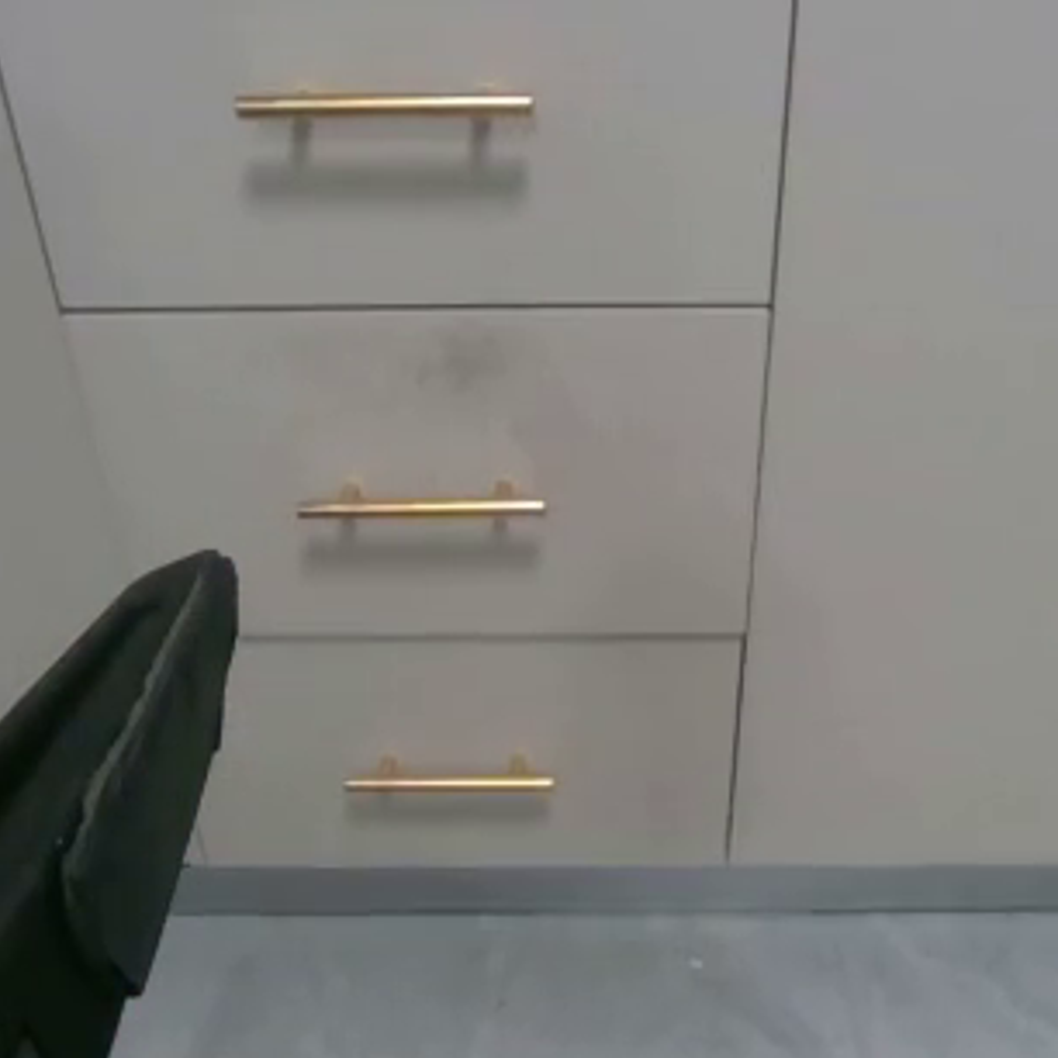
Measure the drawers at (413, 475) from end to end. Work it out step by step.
Real size ≈ 39.6 cm
Endpoints: (108, 475), (752, 475)
Size in the image = 752 − 108 = 644 px
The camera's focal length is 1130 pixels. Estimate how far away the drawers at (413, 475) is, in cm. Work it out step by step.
Distance = focal length × real size / size in the image = 1130 × 39.6 / 644 = 69.5 cm
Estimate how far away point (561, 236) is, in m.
0.607
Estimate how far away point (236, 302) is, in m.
0.627
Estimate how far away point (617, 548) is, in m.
0.728
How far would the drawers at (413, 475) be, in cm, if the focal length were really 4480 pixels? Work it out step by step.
Distance = focal length × real size / size in the image = 4480 × 39.6 / 644 = 275.5 cm
